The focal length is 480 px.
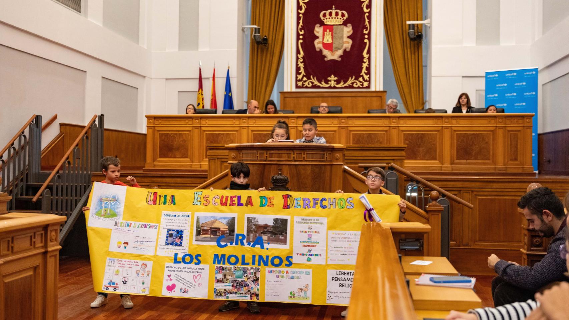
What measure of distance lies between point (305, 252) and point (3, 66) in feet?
21.6

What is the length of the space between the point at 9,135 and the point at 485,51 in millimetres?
10197

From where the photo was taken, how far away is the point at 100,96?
34.2ft

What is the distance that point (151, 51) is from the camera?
12578mm

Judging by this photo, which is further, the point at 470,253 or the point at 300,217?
the point at 470,253

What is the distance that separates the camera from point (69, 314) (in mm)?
4246

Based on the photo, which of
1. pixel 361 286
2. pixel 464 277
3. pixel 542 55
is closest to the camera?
pixel 361 286

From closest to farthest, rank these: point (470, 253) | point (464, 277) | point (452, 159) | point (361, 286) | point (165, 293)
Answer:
1. point (361, 286)
2. point (464, 277)
3. point (165, 293)
4. point (470, 253)
5. point (452, 159)

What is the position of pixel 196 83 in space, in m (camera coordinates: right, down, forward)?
(-2.30, -2.00, 12.52)

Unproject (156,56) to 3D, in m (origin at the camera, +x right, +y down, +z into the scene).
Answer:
(-3.34, -2.70, 12.57)

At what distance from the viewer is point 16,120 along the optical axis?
320 inches

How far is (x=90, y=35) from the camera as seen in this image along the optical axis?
1002cm

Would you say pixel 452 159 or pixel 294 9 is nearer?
pixel 452 159

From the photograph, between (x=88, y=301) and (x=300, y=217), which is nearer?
(x=300, y=217)

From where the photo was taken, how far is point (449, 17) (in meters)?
11.6

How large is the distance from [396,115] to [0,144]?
21.3 feet

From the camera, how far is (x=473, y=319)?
1662 mm

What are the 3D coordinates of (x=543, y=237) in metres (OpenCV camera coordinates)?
(2.33, 0.70, 4.32)

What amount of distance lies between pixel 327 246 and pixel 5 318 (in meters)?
2.28

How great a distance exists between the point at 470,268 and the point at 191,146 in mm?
4920

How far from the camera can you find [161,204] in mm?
4168

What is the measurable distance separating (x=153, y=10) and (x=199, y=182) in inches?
262

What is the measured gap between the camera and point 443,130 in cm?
806
